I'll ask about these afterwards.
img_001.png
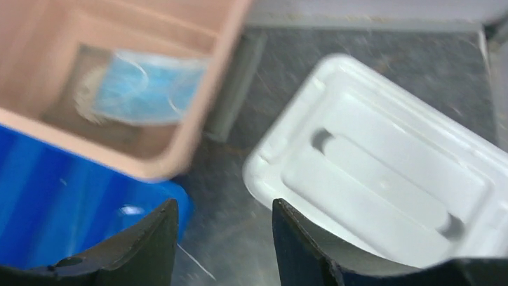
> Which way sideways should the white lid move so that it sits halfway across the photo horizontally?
left
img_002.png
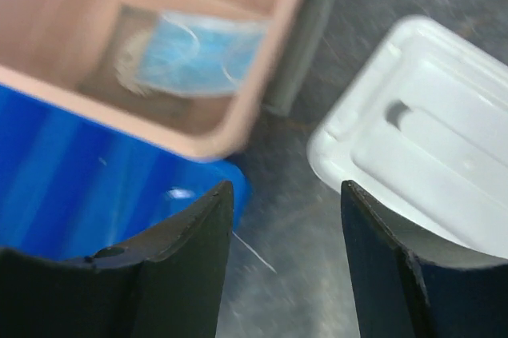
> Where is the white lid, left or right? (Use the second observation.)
right
